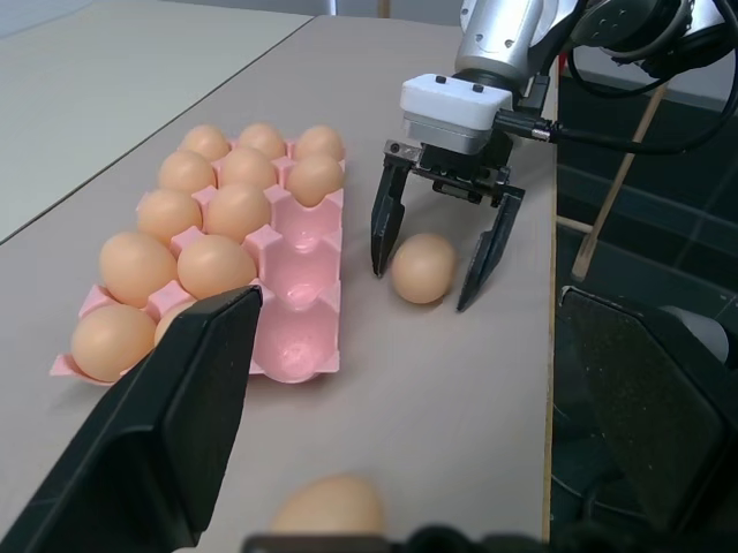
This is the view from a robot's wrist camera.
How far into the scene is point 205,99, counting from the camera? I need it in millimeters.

479 mm

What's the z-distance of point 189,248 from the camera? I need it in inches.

9 in

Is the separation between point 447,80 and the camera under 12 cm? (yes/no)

no

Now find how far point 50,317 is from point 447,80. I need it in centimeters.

26 cm

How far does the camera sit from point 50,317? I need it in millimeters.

259 mm

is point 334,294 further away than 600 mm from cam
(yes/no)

no

